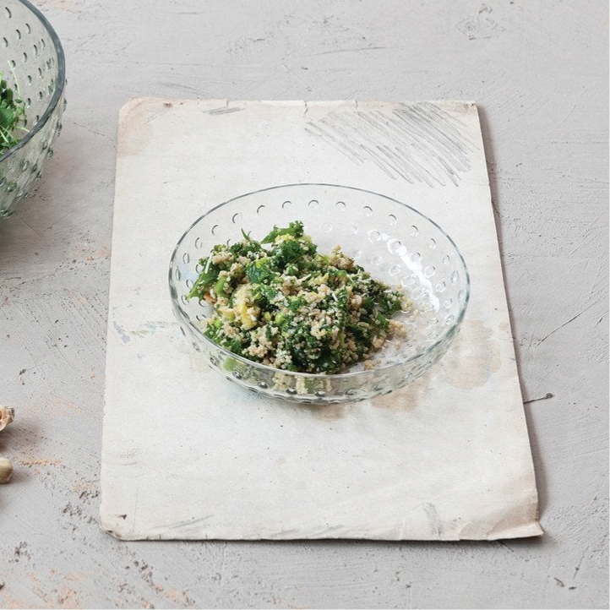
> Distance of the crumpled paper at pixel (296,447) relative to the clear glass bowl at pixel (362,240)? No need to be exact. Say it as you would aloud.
sixteen centimetres
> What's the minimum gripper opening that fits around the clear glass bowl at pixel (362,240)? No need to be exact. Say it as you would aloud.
twenty centimetres
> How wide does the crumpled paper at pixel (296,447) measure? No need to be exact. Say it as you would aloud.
twenty-six centimetres
